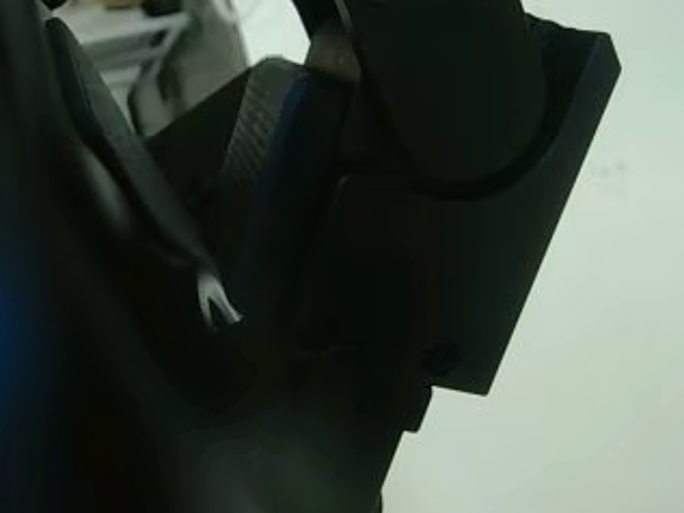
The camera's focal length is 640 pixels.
(1) Estimate the camera's range to pixel (607, 216). Report lengths in cm. Just the number.
Solution: 33.7
(2) does pixel (484, 451) exceed 22 centimeters in distance from the camera
Solution: Yes
(3) Distance of pixel (613, 298) relative to pixel (676, 468) (cm)? Just the number.
Solution: 8.7
(4) How far is pixel (676, 468) from where the picture was taken (cm)? Just the number.
Solution: 36.3
(5) Give an estimate of the distance between pixel (562, 307) and pixel (484, 451). Report lengths in cm. Just the number.
Solution: 19.2
(6) I'd like to know the distance between pixel (672, 417) and pixel (667, 376). Report lengths in cm. Just the number.
Solution: 2.2
(7) Depth estimate for pixel (613, 298), please. Report lengths in cm. Just the number.
Solution: 35.5
